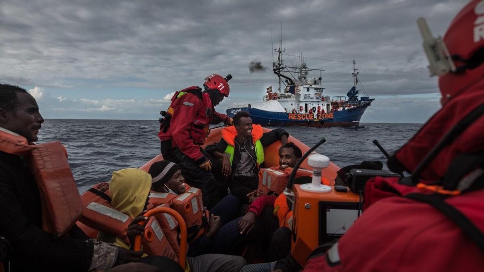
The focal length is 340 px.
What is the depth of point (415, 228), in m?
1.448
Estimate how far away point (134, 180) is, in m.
2.202
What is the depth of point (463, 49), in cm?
148.4
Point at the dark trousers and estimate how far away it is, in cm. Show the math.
Pixel: (195, 175)
Edges: (171, 148), (218, 201)
Size in pixels = sqrt((218 - 171)**2 + (201 - 148)**2) = 71 px
Real size ~ 65.2 cm
Distance from the camera = focal length * real size / size in pixels = 340 * 65.2 / 71 = 312.2 cm
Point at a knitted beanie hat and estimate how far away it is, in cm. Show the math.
Pixel: (162, 171)
Edges: (151, 178), (176, 163)
Size in pixels = sqrt((176 - 151)**2 + (178 - 163)**2) = 29 px
Real size ~ 20.9 cm
Distance from the camera = focal length * real size / size in pixels = 340 * 20.9 / 29 = 245.0 cm
